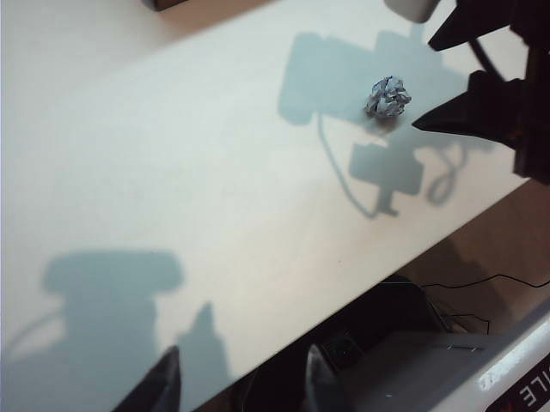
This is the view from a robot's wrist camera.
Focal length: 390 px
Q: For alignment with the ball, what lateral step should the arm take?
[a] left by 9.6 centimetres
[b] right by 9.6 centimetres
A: b
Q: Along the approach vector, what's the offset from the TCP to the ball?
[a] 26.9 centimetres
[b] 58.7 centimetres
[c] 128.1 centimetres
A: a
